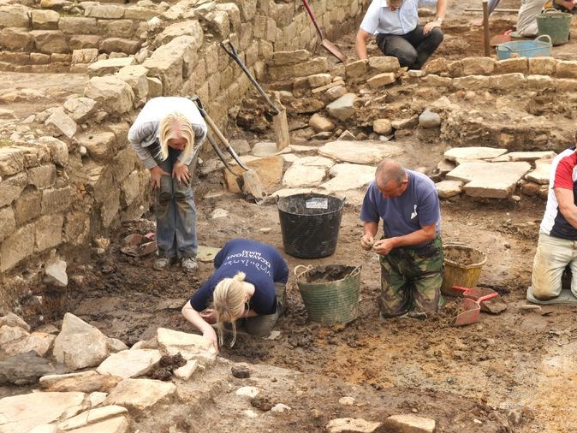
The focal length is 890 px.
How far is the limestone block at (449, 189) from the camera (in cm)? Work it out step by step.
Endpoints: (435, 184), (463, 184)
Physical size ≈ 28.9 cm
Size in pixels = 463 − 435 = 28 px
Distance from the camera = focal length × physical size ÷ size in pixels = 890 × 28.9 ÷ 28 = 918.6 cm
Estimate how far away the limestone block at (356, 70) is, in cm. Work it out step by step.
Endpoints: (345, 70), (369, 70)
Physical size ≈ 31.4 cm
Size in pixels = 369 − 345 = 24 px
Distance from the camera = focal length × physical size ÷ size in pixels = 890 × 31.4 ÷ 24 = 1164.4 cm
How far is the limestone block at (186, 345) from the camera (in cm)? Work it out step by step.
Endpoints: (156, 340), (217, 352)
Physical size ≈ 40.1 cm
Size in pixels = √((217 − 156)² + (352 − 340)²) = 62 px
Distance from the camera = focal length × physical size ÷ size in pixels = 890 × 40.1 ÷ 62 = 575.6 cm
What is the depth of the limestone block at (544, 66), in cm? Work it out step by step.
Endpoints: (528, 63), (556, 63)
Physical size ≈ 34.4 cm
Size in pixels = 556 − 528 = 28 px
Distance from the camera = focal length × physical size ÷ size in pixels = 890 × 34.4 ÷ 28 = 1093.4 cm
